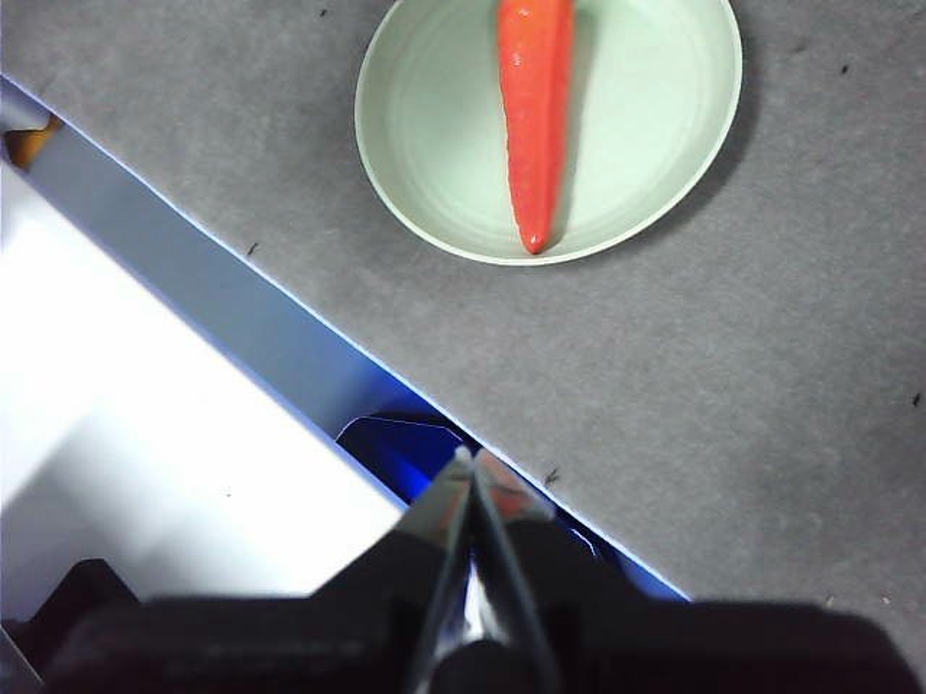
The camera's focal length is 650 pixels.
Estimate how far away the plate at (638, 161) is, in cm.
33.5
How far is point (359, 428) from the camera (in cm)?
100.0
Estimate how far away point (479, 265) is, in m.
0.350
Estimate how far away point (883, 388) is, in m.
0.288
